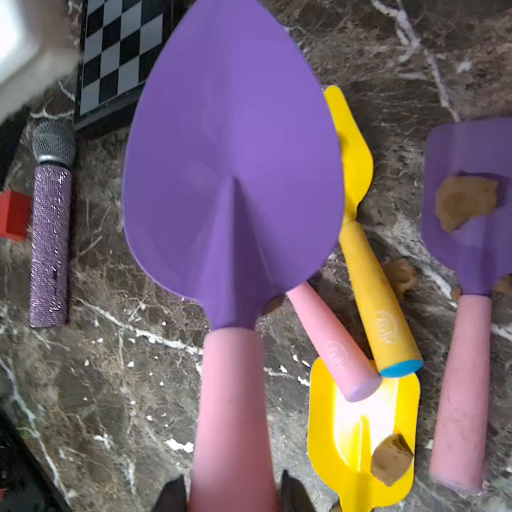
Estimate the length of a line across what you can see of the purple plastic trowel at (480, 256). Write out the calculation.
Actual size ≈ 19.8 cm
Edge pixels: (442, 483), (504, 118)
Apparent size = √((504 − 442)² + (483 − 118)²) = 370 px
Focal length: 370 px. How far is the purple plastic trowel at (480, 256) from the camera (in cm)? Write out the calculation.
Distance from the camera = focal length × actual size / apparent size = 370 × 19.8 / 370 = 19.8 cm
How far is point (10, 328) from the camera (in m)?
0.504
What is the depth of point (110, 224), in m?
0.423
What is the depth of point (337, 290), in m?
0.273
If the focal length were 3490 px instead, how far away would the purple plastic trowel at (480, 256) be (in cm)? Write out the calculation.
Distance from the camera = focal length × actual size / apparent size = 3490 × 19.8 / 370 = 186.8 cm
